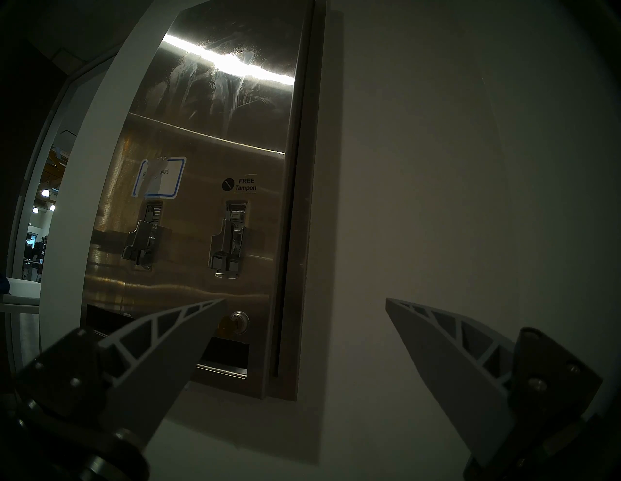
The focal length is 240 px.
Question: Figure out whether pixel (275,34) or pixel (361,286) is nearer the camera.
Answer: pixel (361,286)

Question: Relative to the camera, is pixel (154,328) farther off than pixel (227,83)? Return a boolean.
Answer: False

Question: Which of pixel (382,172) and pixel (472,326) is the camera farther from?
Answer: pixel (382,172)

